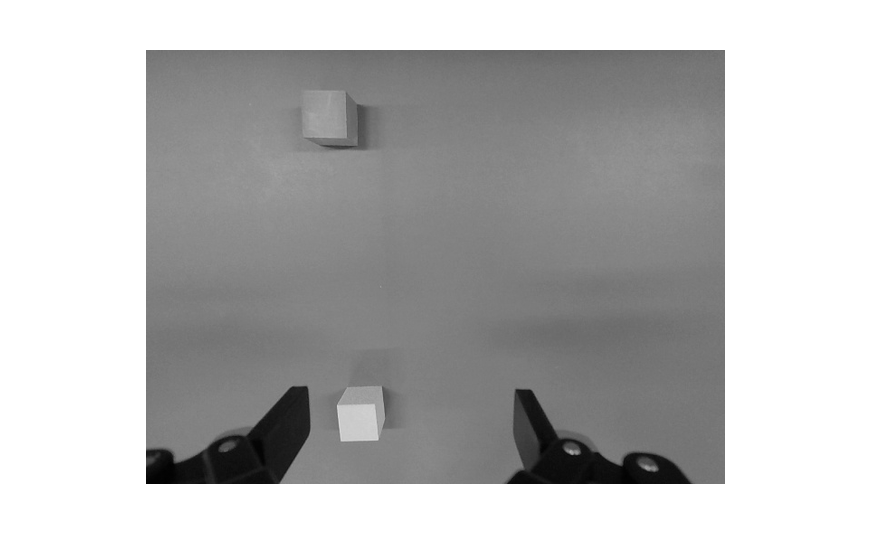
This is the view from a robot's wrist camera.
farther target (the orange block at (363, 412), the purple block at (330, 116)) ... The orange block
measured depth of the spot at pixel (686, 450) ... 24 in
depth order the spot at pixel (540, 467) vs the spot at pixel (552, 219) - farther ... The spot at pixel (552, 219)
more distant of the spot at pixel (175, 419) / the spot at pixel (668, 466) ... The spot at pixel (175, 419)
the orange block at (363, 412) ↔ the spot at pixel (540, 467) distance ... 19 in
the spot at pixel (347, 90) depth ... 20 in
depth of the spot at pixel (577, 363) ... 23 in
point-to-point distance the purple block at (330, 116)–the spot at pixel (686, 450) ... 31 in
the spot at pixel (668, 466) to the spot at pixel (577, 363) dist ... 21 in
